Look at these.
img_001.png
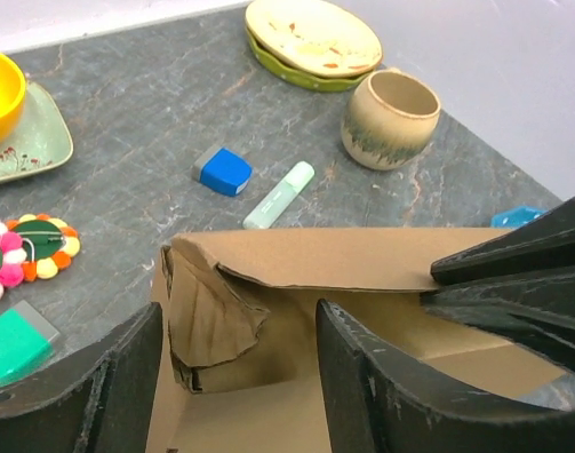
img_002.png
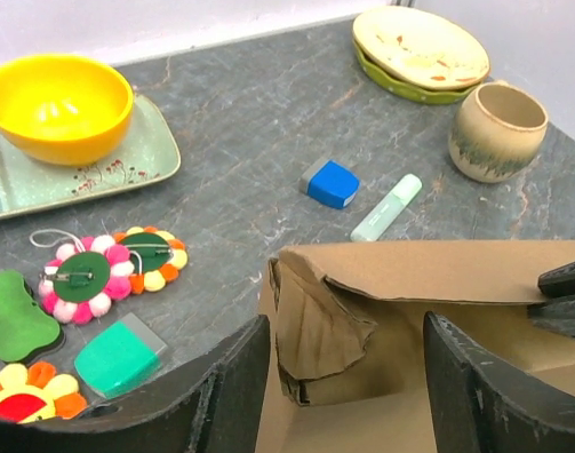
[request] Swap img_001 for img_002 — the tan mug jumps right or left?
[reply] Right
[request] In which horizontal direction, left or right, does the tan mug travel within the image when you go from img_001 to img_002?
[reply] Right
